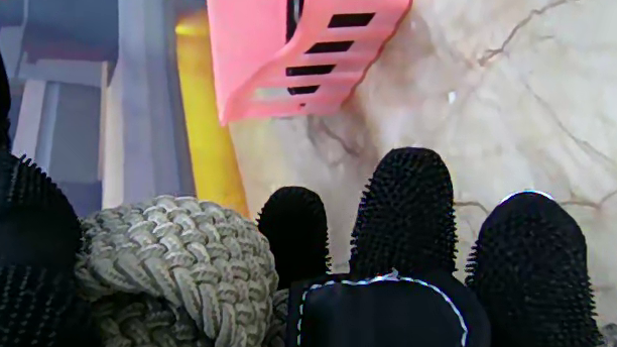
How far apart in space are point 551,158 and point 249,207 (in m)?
0.491

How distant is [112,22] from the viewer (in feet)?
2.802

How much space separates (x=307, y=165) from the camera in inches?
17.35

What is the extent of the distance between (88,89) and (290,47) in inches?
21.21

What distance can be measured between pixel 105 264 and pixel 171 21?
0.856 metres

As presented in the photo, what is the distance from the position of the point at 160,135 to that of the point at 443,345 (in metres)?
0.658

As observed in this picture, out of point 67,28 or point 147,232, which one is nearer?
point 147,232

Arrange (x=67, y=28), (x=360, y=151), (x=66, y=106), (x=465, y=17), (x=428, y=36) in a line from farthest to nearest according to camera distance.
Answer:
(x=67, y=28) → (x=66, y=106) → (x=360, y=151) → (x=428, y=36) → (x=465, y=17)

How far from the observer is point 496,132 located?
8.70 inches

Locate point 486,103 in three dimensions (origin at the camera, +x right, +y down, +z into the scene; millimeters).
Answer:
(67, -26, 226)

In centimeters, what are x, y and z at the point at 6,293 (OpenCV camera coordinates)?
(-4.1, 1.6, 6.9)

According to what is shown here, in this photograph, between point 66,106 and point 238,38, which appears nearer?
point 238,38

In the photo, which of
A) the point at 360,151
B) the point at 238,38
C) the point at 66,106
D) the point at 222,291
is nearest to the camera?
the point at 222,291

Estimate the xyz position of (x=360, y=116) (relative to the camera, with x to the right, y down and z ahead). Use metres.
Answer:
(0.029, -0.033, 0.339)

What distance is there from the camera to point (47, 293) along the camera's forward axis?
72mm

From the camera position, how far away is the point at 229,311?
0.092 meters

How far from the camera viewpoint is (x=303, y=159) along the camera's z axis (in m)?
0.446

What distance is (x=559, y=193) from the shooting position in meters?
0.191

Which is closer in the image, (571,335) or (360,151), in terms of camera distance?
(571,335)

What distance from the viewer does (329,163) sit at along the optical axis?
0.395 m

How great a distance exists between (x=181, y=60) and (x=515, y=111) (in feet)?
2.295

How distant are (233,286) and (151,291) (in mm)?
14

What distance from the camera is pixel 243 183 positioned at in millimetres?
684
